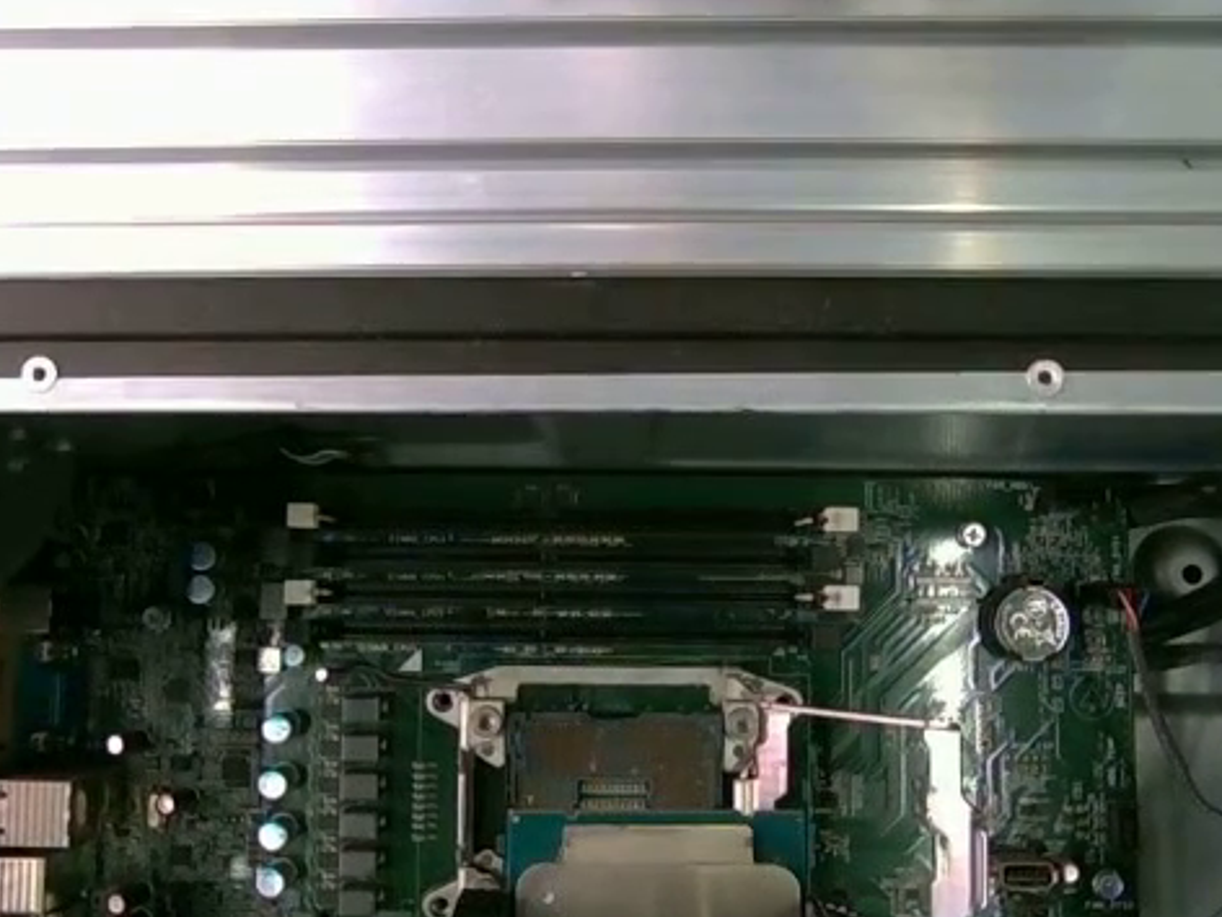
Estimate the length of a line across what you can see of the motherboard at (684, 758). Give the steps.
Physical size: about 30.2 cm
Endpoints: (8, 766), (1131, 754)
Size in pixels = sqrt((1131 - 8)^2 + (766 - 754)^2) = 1123 px
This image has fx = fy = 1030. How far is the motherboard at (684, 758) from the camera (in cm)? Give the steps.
Distance from the camera = focal length * physical size / size in pixels = 1030 * 30.2 / 1123 = 27.7 cm
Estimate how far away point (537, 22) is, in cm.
32.3
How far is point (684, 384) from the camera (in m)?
0.137
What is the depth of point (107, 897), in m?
0.281
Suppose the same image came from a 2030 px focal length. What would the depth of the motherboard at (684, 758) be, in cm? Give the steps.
Distance from the camera = focal length * physical size / size in pixels = 2030 * 30.2 / 1123 = 54.6 cm
